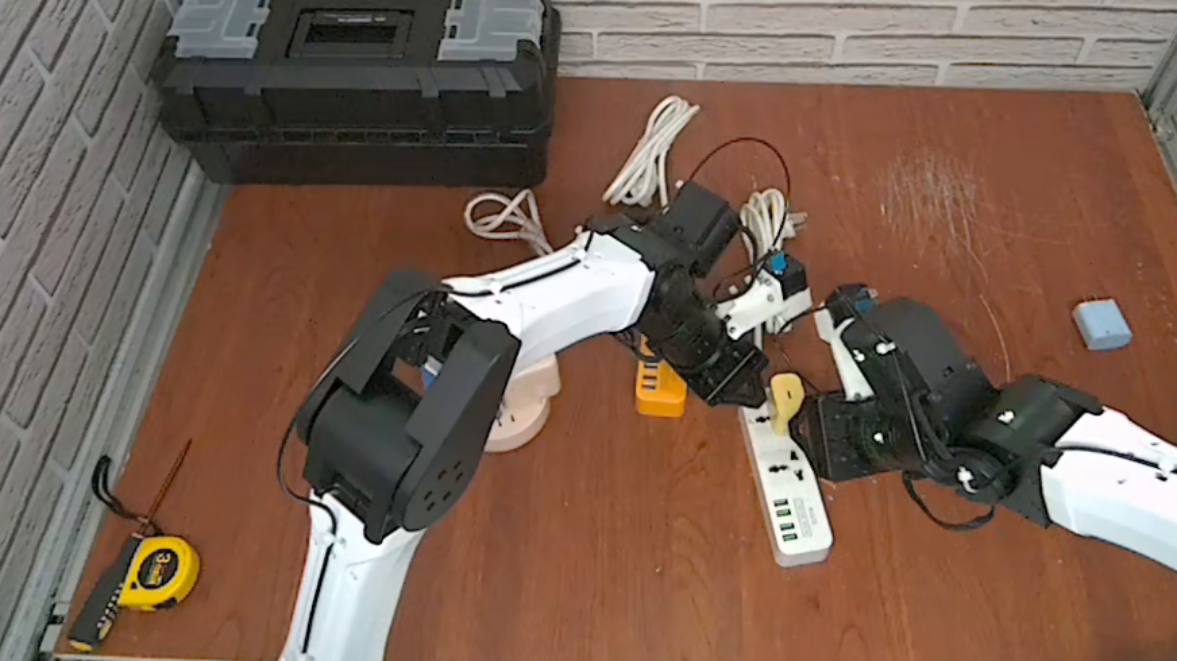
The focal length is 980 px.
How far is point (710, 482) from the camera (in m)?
0.917
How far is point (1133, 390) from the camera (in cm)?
97.7
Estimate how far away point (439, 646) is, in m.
0.824
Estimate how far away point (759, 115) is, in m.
1.220
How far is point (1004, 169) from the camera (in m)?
1.167
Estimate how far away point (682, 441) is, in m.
0.944
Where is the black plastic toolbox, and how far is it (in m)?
(262, 76), 1.005 m
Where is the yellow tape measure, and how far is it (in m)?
(150, 572), 0.836 m
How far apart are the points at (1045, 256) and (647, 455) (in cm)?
49.7
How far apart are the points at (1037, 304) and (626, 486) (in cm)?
48.1
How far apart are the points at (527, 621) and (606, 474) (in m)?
0.147
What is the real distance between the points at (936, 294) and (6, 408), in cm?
89.4
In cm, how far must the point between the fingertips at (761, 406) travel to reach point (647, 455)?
11.9
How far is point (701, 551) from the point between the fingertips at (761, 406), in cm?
14.2
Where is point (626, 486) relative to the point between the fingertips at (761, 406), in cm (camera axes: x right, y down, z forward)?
-12.8, 7.2, -1.1
